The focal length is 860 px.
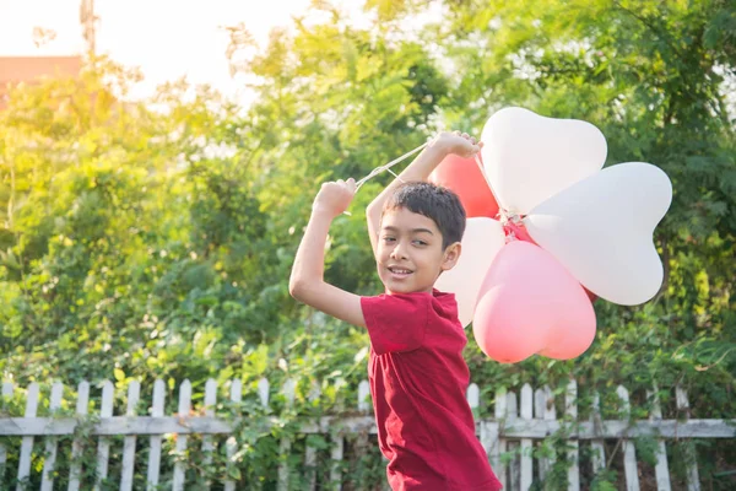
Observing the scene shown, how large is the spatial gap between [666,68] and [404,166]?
167cm

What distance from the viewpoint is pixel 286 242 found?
5.67 meters

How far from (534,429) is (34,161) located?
12.0 feet

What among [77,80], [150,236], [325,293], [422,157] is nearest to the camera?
[325,293]

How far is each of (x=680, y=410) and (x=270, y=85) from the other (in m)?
3.40

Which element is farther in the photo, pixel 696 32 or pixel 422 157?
pixel 696 32

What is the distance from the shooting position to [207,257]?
18.9ft

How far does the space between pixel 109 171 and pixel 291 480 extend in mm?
2545

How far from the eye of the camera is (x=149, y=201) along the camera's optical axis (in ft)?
18.7

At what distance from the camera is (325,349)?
4270 mm

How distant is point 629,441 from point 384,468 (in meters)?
1.17

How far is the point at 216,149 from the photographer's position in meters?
5.86

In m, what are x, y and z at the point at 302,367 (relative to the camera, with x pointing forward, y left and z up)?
(4.07, 0.31, -0.57)

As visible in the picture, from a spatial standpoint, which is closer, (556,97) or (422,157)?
(422,157)

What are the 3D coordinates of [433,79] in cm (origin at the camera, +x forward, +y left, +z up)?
(625, -48, 120)

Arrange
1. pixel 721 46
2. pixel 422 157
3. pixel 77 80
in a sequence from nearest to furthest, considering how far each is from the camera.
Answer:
pixel 422 157 → pixel 721 46 → pixel 77 80

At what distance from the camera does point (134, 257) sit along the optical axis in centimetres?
547

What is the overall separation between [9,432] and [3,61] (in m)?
11.9

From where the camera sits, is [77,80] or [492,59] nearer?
[492,59]

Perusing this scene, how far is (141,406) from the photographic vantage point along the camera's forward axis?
13.1 ft

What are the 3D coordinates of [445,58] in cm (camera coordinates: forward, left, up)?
(602, -54, 130)

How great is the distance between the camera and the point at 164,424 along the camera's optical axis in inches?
154

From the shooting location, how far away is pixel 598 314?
4715 millimetres
